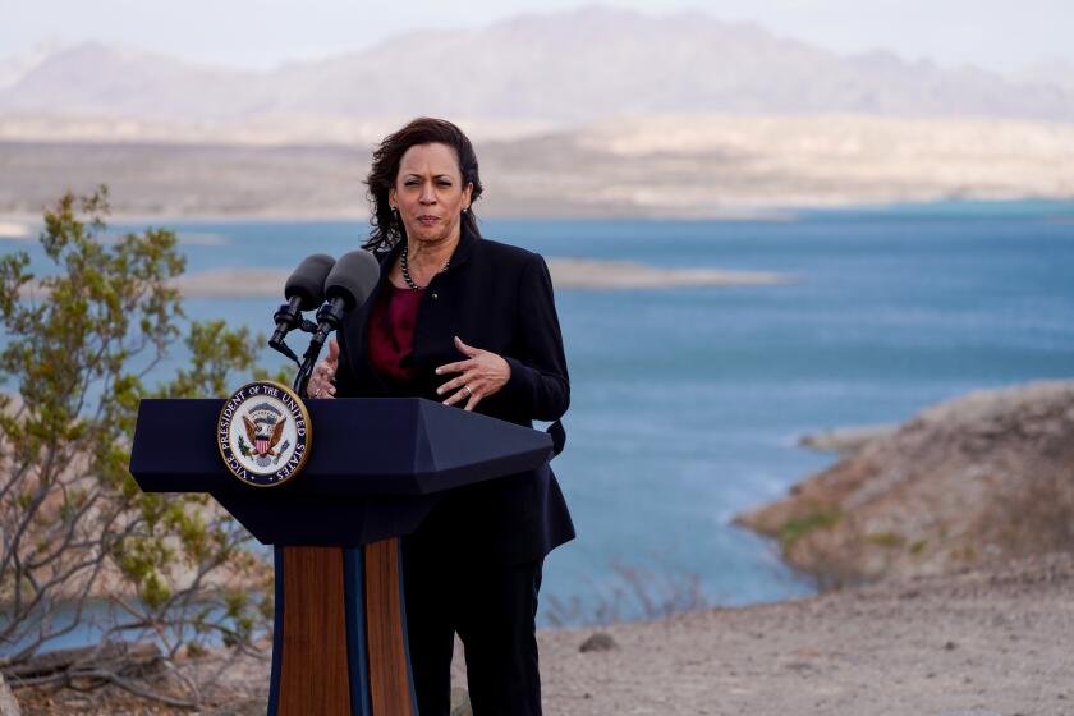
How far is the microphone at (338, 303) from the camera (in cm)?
550.0
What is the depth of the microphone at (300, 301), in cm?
565.6
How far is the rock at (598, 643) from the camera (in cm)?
1441.4
